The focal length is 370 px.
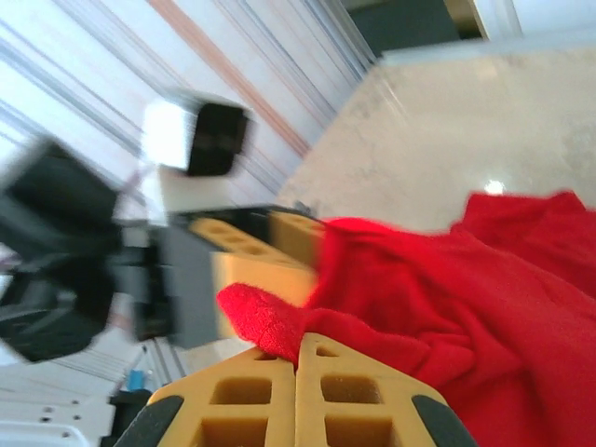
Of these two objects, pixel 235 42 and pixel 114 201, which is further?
pixel 235 42

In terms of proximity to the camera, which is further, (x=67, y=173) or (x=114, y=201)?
(x=114, y=201)

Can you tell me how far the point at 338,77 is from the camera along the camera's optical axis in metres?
0.827

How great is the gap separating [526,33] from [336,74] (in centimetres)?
36.3

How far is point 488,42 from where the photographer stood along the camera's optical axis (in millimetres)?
598

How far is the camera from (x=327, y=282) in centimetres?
15.3

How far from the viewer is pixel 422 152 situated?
1.826ft

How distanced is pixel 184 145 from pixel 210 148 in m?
0.016

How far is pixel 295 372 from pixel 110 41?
69.0 cm

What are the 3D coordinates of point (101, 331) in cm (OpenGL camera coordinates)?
(-13.8, -7.8, -25.7)

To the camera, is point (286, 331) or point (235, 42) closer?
point (286, 331)

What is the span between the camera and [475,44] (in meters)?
0.617

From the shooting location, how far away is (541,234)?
0.338 m

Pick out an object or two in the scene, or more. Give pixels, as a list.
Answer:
- red t-shirt (447,289)

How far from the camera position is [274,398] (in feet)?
0.210

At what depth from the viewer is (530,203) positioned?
0.377 m

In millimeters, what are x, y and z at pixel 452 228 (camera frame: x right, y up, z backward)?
(184, -9, -430)
